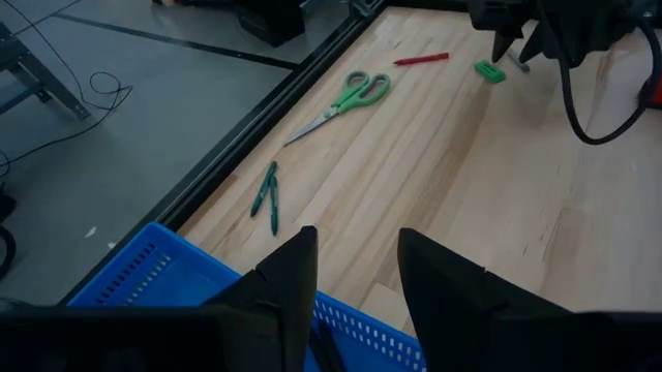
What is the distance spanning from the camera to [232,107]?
2021 millimetres

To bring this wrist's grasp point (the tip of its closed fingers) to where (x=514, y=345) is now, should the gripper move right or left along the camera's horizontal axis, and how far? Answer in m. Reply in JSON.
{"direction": "right", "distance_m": 0.018}

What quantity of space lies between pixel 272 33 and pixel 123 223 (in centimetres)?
154.2

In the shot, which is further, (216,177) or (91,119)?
(91,119)

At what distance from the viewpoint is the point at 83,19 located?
3.353 m

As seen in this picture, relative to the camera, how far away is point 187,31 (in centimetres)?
279.1

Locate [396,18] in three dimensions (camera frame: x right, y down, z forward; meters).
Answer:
(0.123, -0.331, 0.645)

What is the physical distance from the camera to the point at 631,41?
483 mm

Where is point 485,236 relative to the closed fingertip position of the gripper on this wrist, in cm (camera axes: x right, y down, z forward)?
(14.7, 3.0, 23.4)

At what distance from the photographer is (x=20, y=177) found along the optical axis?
77.65 inches

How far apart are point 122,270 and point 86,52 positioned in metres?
3.404

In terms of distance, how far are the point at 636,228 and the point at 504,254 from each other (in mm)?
128

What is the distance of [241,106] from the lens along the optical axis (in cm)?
201.0

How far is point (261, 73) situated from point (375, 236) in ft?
6.783

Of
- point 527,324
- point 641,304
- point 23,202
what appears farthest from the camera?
point 23,202

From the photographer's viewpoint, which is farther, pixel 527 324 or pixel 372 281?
pixel 372 281

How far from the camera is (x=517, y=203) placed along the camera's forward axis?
1.180ft

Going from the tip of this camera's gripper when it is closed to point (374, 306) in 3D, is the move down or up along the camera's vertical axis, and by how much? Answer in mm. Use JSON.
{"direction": "down", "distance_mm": 94}

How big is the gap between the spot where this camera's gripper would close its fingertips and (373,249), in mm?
254

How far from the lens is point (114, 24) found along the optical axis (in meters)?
3.158

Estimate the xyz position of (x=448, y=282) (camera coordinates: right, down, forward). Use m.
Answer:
(0.025, 0.020, 0.071)

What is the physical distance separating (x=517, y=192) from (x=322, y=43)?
2174 millimetres

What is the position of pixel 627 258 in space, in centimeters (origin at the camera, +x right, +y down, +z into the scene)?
(27.1, 6.4, 30.5)

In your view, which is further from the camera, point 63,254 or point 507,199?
point 63,254

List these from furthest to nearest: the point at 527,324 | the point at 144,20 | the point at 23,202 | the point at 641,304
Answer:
the point at 144,20
the point at 23,202
the point at 641,304
the point at 527,324

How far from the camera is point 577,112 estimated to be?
0.421 m

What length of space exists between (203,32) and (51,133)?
1.329 meters
